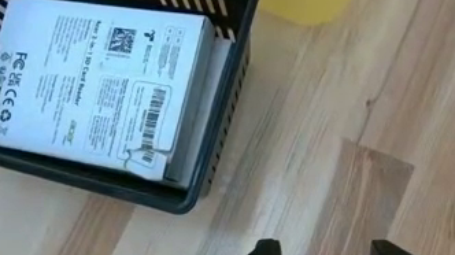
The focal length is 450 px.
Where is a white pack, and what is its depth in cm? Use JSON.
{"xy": [97, 67], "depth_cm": 22.5}
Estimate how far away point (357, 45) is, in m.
0.250
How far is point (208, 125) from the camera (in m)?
0.202
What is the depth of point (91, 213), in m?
0.251
